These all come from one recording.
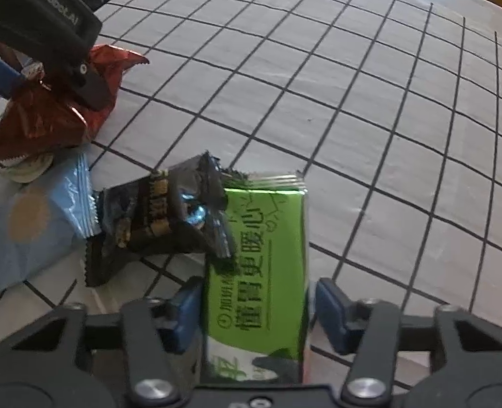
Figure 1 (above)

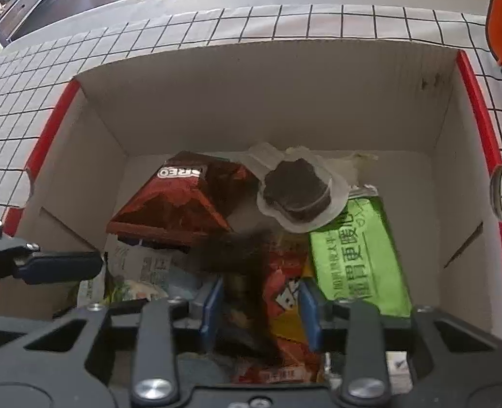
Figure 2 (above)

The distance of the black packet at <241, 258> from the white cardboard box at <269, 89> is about 117 millimeters.
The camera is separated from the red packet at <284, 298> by 210 millimeters.
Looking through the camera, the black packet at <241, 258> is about 215 millimeters away.
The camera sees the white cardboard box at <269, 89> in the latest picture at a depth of 243 millimeters.
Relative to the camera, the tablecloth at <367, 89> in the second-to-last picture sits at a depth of 237 millimeters.
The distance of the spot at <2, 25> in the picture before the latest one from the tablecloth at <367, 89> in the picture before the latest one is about 224 millimeters.
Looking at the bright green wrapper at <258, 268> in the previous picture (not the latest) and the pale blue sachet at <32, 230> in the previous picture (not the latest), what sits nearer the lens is the bright green wrapper.
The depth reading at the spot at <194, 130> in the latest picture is 289 millimeters.
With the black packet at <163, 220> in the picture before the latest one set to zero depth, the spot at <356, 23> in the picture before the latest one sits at 131 millimeters.
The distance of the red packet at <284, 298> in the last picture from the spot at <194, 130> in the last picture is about 156 millimeters.
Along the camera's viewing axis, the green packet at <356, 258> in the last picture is 176 millimeters out.
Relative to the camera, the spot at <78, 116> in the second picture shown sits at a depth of 254 millimeters.
